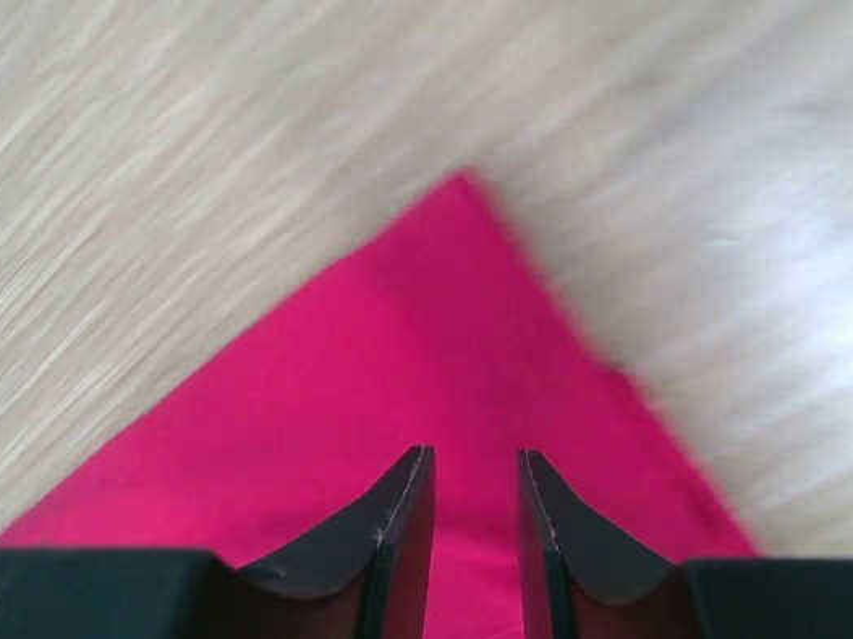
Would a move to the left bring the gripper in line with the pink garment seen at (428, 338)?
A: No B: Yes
B

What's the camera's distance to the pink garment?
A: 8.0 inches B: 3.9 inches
A

